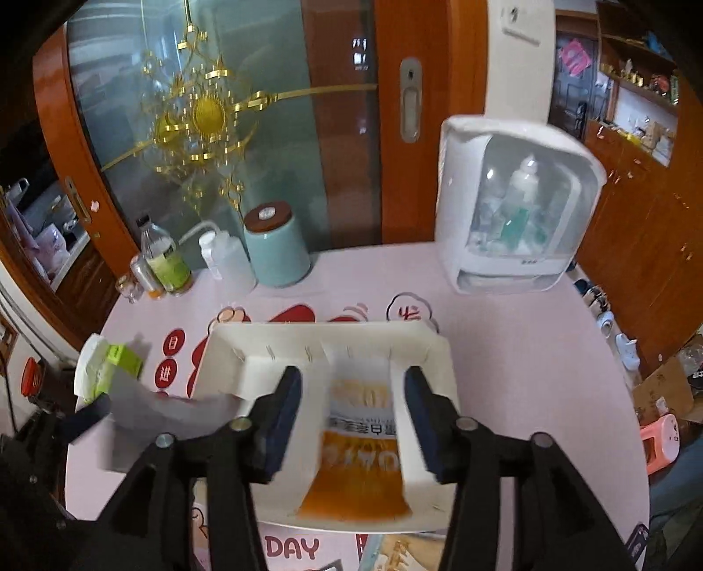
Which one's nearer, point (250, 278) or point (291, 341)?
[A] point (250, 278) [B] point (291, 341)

B

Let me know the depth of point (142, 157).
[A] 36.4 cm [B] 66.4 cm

A

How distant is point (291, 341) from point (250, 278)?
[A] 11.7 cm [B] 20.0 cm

B

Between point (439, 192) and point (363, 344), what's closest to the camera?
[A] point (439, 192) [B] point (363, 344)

B

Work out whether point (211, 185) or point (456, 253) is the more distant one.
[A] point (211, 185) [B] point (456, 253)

A

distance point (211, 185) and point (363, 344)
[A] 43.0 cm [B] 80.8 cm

A

